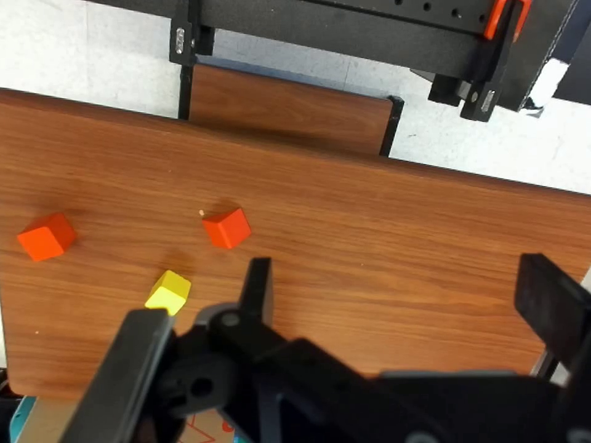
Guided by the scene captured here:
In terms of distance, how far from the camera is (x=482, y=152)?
116.6 centimetres

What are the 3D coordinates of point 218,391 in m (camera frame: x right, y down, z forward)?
(-0.019, 0.044, 0.117)

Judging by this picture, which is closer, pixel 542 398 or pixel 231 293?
pixel 542 398

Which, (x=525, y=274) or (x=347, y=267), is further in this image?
(x=347, y=267)

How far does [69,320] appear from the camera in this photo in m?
0.482

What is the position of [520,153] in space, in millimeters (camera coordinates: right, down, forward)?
(597, -181, 1167)

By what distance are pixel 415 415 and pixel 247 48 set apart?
3.494ft

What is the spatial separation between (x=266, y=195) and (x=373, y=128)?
0.546 m

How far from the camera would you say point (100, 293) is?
18.43 inches

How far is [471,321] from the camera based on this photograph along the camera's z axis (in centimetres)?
48.6

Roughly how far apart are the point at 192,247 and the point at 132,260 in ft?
0.201

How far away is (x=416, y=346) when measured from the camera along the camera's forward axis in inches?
19.92

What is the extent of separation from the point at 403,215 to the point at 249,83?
53.6cm

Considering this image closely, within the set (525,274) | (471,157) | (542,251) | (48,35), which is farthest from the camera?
(471,157)

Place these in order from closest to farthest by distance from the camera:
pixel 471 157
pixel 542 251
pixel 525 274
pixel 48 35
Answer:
pixel 525 274 < pixel 542 251 < pixel 48 35 < pixel 471 157

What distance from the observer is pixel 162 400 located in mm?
104

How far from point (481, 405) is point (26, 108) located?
412 millimetres

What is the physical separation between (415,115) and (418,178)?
2.537 ft

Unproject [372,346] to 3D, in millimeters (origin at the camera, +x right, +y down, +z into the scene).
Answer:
(87, 141, 506)

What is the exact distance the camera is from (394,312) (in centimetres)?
48.1

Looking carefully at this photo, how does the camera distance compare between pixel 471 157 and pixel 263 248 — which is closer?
pixel 263 248

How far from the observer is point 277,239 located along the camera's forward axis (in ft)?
1.432

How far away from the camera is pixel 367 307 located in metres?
0.478
